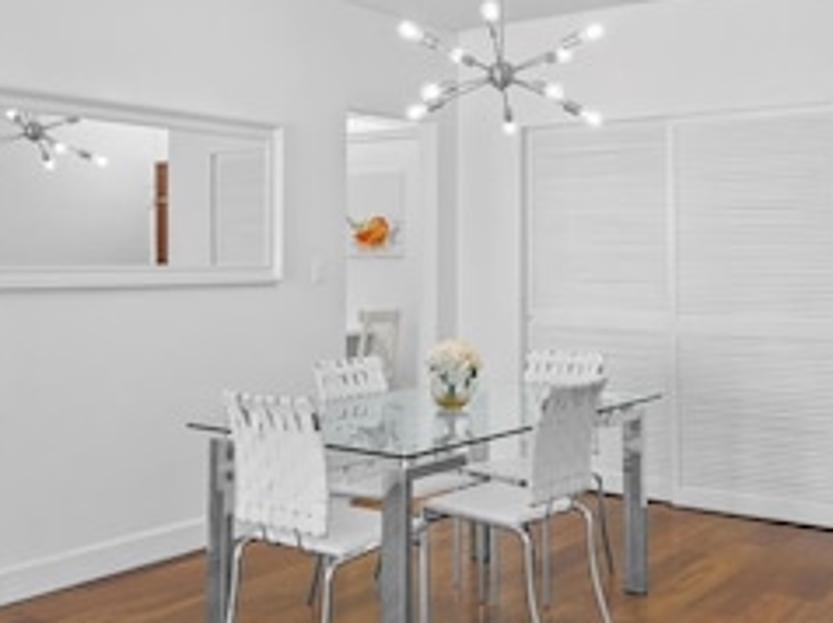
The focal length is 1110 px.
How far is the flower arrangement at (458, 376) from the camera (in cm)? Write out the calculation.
Edge pixels: (454, 340), (454, 413)
Real size ≈ 26.6 cm
Size in the image = 413 − 340 = 73 px
Distance = focal length × real size / size in the image = 1110 × 26.6 / 73 = 404.5 cm
